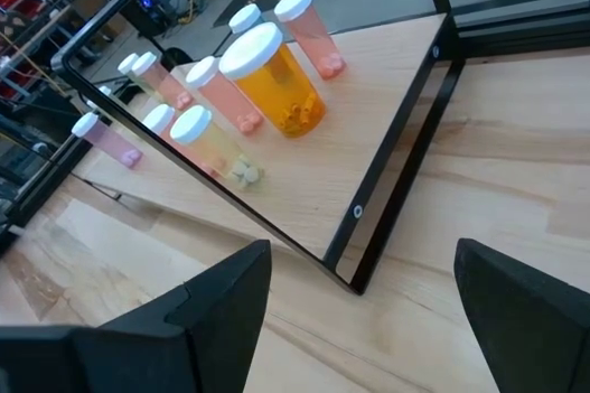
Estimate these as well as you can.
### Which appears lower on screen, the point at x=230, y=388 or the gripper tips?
The point at x=230, y=388 is lower in the frame.

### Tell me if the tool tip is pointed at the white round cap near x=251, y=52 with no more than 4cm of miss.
No.

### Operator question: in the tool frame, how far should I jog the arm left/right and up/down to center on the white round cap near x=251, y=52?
You'd move 5.0cm to the left and 5.6cm up.

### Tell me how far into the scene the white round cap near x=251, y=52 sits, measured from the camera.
Maybe 19.6cm.

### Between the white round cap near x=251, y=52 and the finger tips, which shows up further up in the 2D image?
The white round cap near x=251, y=52 is further up in the 2D image.

